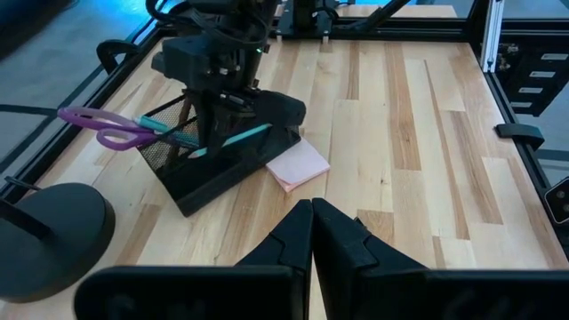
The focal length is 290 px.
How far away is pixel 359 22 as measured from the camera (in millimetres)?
653

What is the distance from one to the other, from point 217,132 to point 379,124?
0.909ft

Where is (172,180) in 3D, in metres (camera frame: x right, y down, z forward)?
(-0.150, 0.024, 0.377)

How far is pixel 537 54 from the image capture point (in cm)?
61.7

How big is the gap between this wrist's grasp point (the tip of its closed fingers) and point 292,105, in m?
0.200

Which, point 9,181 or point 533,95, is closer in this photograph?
point 9,181

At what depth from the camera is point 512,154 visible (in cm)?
42.1

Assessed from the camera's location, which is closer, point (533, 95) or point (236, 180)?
point (236, 180)

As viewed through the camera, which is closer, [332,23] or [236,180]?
[236,180]

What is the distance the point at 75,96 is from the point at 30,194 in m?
1.991

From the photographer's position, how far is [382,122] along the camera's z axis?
18.91 inches

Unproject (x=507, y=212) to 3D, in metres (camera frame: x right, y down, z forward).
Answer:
(0.280, 0.063, 0.362)

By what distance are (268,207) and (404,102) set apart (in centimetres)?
31.0

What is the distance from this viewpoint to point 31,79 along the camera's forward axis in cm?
217.4

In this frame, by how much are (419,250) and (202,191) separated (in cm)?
28.3

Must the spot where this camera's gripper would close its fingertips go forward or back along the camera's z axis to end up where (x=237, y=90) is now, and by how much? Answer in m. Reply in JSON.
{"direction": "forward", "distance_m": 0.198}

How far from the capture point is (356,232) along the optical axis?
76 mm

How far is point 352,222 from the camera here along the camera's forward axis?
0.082m

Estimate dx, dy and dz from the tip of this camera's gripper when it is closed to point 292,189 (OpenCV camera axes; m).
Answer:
(-0.001, 0.019, 0.296)

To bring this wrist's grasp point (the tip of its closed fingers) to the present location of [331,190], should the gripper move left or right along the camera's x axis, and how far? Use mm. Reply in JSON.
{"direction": "right", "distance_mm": 52}

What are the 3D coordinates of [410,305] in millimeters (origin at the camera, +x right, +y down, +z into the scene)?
(17, 19, 38)

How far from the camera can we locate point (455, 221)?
1.175 feet

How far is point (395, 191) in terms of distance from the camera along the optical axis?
15.43 inches

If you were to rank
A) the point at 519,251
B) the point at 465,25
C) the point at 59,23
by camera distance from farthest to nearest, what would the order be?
the point at 59,23, the point at 465,25, the point at 519,251

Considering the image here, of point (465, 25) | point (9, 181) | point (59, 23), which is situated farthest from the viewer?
point (59, 23)

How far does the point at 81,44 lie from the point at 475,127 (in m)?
3.088

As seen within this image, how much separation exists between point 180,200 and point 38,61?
286.1 centimetres
